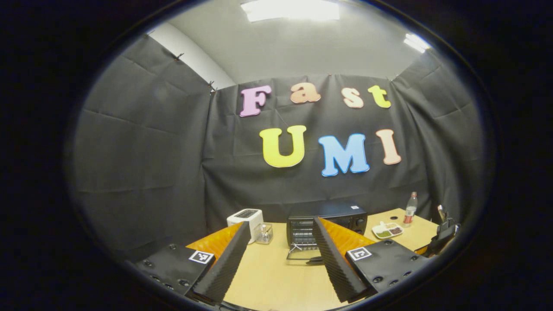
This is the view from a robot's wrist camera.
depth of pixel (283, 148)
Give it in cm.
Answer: 103.1
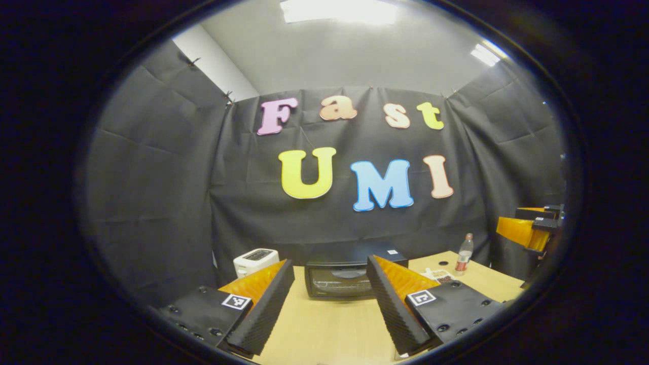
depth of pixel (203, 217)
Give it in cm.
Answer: 79.4
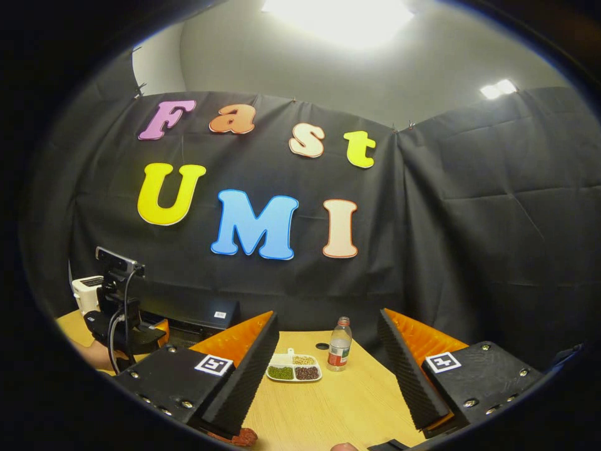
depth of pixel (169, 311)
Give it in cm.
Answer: 39.5
